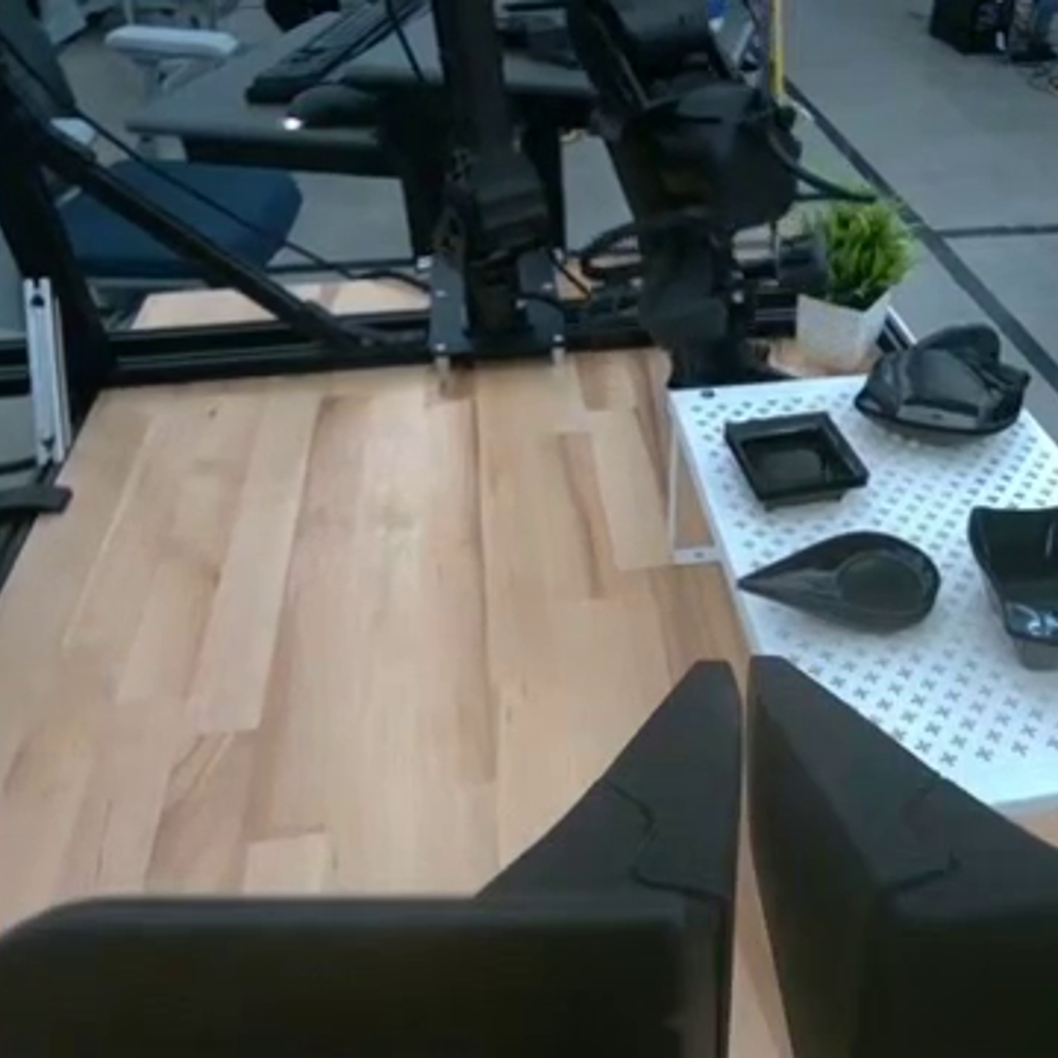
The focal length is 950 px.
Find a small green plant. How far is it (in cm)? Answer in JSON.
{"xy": [859, 230], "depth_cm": 81.0}
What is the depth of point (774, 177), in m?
0.56
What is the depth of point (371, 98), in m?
1.15
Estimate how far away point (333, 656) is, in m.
0.61
